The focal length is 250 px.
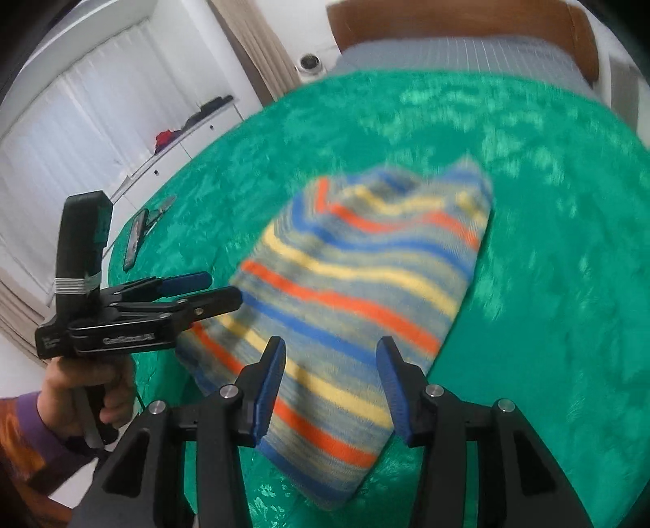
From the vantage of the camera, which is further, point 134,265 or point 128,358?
point 134,265

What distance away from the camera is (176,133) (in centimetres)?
170.7

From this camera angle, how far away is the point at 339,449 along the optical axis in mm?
111

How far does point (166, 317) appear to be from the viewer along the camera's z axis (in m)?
0.140

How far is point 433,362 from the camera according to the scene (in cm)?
14.1

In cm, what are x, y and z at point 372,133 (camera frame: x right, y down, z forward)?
(7.5, -24.3, 36.5)

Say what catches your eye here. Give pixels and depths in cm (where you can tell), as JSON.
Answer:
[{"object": "white cabinet", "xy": [173, 153], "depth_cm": 151.2}, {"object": "dark phone", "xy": [135, 240], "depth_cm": 45.7}, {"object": "bedspread", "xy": [548, 264]}]

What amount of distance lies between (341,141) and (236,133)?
22.17 inches

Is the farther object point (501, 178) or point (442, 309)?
point (501, 178)

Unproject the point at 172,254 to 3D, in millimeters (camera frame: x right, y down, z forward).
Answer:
(-252, -40, 352)

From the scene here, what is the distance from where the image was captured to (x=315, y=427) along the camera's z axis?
121 mm

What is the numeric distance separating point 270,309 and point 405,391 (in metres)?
0.142

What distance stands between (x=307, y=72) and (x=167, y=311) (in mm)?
2230

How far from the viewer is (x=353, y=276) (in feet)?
0.597

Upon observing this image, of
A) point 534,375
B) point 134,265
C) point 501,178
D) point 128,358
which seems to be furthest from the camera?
point 134,265

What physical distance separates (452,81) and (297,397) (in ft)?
2.651

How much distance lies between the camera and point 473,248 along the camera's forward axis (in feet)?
0.525

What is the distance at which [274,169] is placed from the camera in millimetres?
392
